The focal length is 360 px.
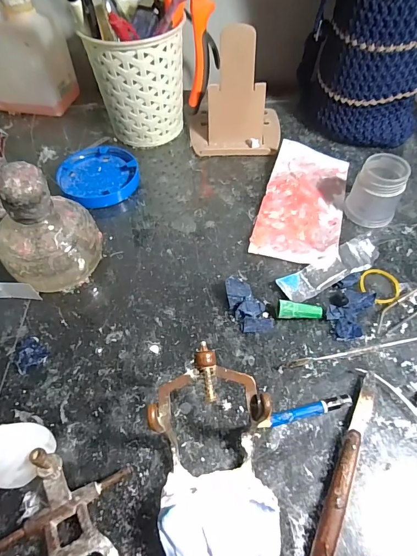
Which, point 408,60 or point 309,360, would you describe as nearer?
point 309,360

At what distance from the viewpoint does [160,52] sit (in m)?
0.329

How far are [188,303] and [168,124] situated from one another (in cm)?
21.6

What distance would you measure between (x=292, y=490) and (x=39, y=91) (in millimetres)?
462

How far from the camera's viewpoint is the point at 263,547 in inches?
7.53

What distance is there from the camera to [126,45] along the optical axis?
0.315 metres

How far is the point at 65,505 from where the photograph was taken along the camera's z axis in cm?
19.9

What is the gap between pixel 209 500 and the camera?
198 mm

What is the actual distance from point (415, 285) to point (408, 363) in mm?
72

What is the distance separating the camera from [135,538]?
0.200 metres

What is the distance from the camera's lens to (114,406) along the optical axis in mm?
242

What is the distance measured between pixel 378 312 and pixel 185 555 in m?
0.205

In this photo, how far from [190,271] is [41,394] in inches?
5.67

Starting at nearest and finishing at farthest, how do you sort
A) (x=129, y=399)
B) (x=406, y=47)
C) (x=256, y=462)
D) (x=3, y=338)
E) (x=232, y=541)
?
(x=232, y=541) → (x=256, y=462) → (x=129, y=399) → (x=3, y=338) → (x=406, y=47)

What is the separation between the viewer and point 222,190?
362 millimetres

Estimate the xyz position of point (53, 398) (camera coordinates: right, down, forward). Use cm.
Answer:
(-10.6, 8.2, 24.6)

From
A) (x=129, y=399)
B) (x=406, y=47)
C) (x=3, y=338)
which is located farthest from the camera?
(x=406, y=47)

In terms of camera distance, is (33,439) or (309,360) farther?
(309,360)

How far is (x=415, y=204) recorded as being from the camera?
34.6 centimetres

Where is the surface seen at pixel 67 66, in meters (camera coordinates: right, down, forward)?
(-0.172, -0.257, 0.437)

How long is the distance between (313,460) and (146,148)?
1.131 ft

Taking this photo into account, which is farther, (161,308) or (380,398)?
(161,308)

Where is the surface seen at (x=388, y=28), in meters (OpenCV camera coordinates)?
(0.152, -0.210, 0.302)
